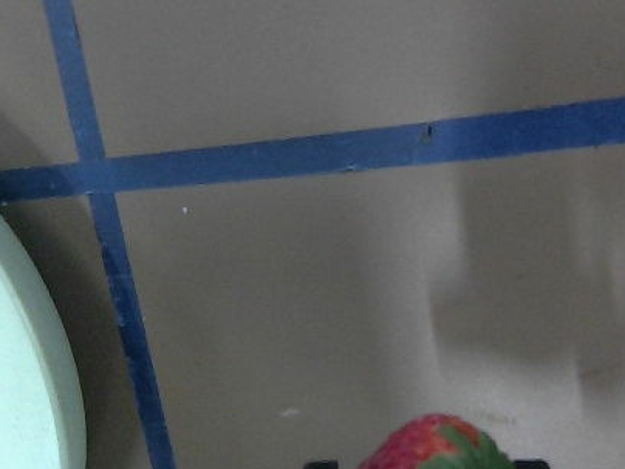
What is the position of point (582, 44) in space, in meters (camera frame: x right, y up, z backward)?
(0.056, 0.040, -0.147)

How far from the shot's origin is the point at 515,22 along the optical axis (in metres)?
0.15

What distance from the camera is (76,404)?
0.718 feet

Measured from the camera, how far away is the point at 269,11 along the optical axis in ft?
0.57

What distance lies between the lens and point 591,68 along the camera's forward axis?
148 millimetres

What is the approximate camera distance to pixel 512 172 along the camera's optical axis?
0.16 meters

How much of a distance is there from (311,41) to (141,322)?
9.8cm

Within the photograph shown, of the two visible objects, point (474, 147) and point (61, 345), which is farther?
point (61, 345)

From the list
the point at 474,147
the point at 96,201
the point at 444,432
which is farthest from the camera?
the point at 96,201

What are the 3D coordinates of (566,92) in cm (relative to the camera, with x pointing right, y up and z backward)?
(5.5, 3.1, -15.1)

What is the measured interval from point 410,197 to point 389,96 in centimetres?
2.4

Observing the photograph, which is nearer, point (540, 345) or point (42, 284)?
point (540, 345)

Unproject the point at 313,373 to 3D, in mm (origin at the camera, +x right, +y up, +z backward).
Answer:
(0, -38, -197)

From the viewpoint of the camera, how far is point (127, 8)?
0.627 ft

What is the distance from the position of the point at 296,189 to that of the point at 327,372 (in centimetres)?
5.1

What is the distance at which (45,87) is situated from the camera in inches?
8.21

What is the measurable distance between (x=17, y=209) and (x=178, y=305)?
0.194 ft

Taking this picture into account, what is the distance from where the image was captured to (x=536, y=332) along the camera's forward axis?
167mm

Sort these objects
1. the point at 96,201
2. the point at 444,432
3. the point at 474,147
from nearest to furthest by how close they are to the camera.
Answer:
the point at 444,432 → the point at 474,147 → the point at 96,201

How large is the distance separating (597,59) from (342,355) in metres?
0.10

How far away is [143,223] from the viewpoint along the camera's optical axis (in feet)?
0.68

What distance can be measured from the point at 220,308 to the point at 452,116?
0.281 ft

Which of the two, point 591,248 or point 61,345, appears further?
point 61,345
